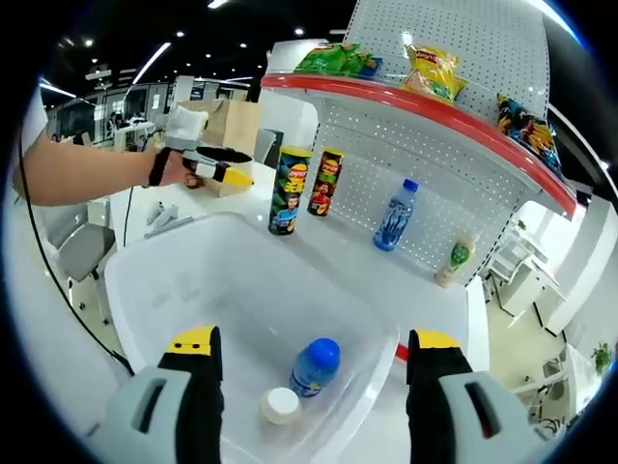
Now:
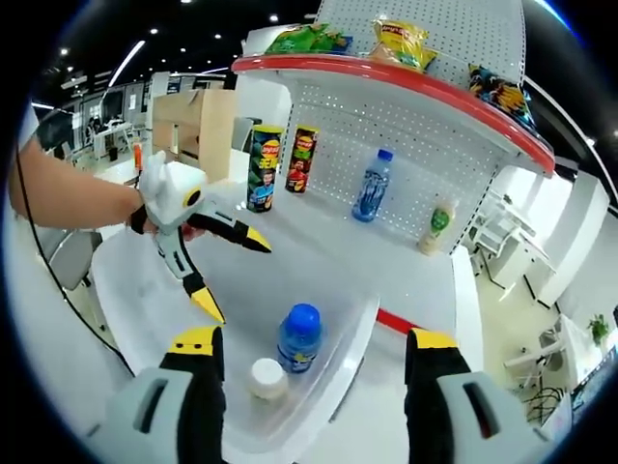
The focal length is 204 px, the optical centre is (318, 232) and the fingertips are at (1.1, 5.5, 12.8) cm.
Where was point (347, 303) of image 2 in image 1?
[364, 333]
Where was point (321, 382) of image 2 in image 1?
[335, 413]
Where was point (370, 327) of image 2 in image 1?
[389, 363]
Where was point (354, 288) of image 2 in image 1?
[373, 319]
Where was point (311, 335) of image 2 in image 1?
[329, 367]
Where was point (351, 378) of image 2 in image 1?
[366, 413]
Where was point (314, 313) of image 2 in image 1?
[334, 347]
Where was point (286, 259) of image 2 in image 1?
[307, 288]
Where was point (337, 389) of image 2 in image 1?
[352, 423]
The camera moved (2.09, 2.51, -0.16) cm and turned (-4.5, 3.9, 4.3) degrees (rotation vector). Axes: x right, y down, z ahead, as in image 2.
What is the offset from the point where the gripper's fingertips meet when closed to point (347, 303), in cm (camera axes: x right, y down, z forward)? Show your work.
Same point in image 1: (364, 333)
Lens distortion: too large to triangulate
Depth by eye ≈ 30.7 cm
Right of the camera ≈ 4.5 cm
Down from the camera ≈ 11.2 cm
From the fingertips = (right, down, depth) - fingertips = (4.5, 11.2, 30.7) - (1.1, 5.5, 12.8) = (3.4, 5.7, 17.9) cm
Is that point where the fingertips would close? no
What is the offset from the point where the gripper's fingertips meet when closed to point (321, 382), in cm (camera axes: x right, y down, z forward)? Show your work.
Same point in image 1: (335, 413)
Lens distortion: too large to triangulate
Depth by eye ≈ 19.4 cm
Right of the camera ≈ 0.3 cm
Down from the camera ≈ 17.8 cm
From the fingertips = (right, down, depth) - fingertips = (0.3, 17.8, 19.4) - (1.1, 5.5, 12.8) = (-0.8, 12.3, 6.6) cm
Is that point where the fingertips would close? no
